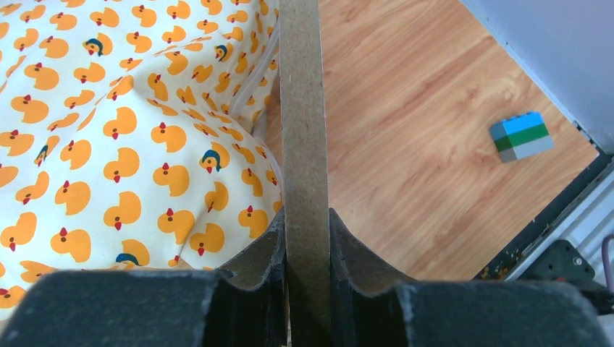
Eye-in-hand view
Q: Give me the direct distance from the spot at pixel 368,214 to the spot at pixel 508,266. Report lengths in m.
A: 0.233
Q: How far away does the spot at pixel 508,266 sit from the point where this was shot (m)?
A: 0.471
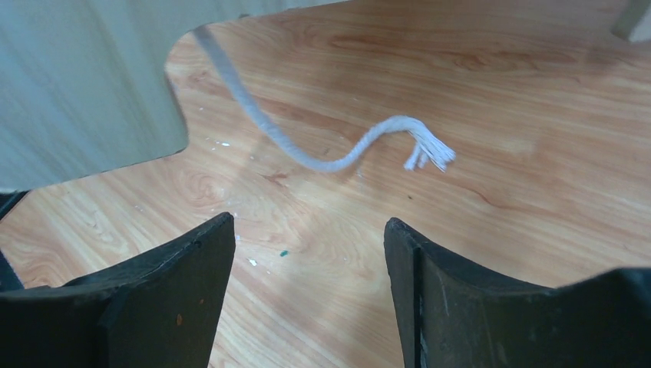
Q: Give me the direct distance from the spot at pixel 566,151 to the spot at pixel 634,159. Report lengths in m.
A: 0.033
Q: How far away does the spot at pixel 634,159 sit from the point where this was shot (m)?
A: 0.191
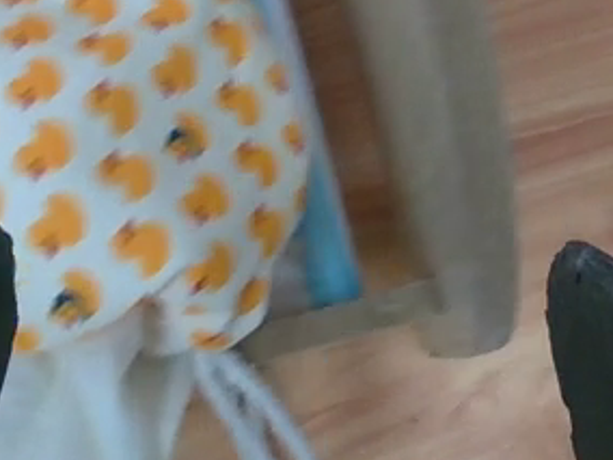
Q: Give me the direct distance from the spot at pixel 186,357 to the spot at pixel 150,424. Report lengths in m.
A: 0.024
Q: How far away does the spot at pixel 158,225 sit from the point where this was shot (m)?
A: 0.264
